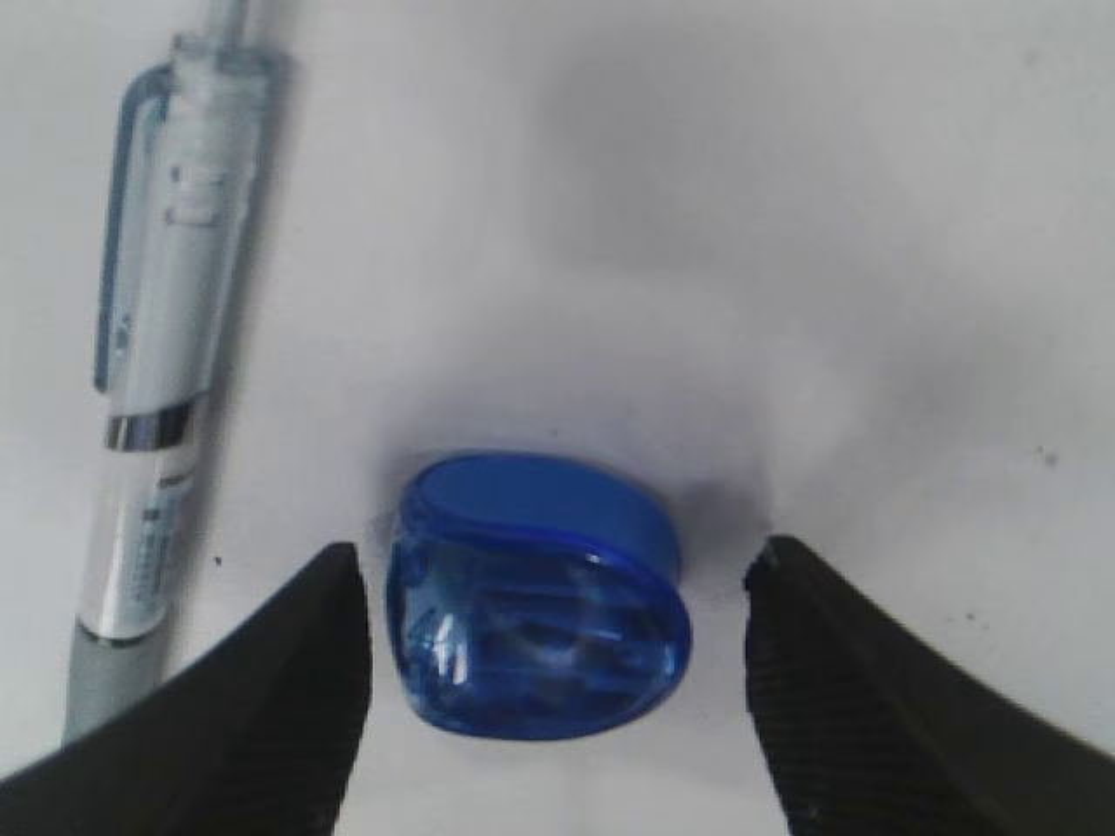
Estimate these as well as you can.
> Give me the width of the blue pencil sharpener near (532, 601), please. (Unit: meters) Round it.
roughly 0.04 meters
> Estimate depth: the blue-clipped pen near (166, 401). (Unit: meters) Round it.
roughly 0.11 meters
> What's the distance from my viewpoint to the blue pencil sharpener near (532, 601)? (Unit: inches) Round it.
roughly 4 inches
